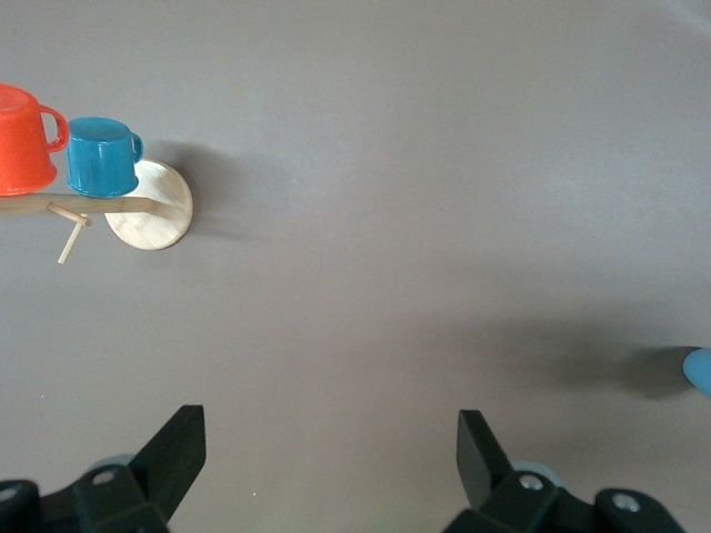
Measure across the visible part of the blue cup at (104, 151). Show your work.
Actual size ≈ 9.1 cm
Edge pixels: (101, 196), (107, 118)
Apparent size = √((107 − 101)² + (196 − 118)²) = 78 px
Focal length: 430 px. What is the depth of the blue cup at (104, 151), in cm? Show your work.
Distance from the camera = focal length × actual size / apparent size = 430 × 9.1 / 78 = 50.2 cm
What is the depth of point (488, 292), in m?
0.627
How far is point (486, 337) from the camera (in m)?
0.637
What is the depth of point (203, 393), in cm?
67.4
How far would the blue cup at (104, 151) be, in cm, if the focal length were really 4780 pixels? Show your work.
Distance from the camera = focal length × actual size / apparent size = 4780 × 9.1 / 78 = 557.7 cm
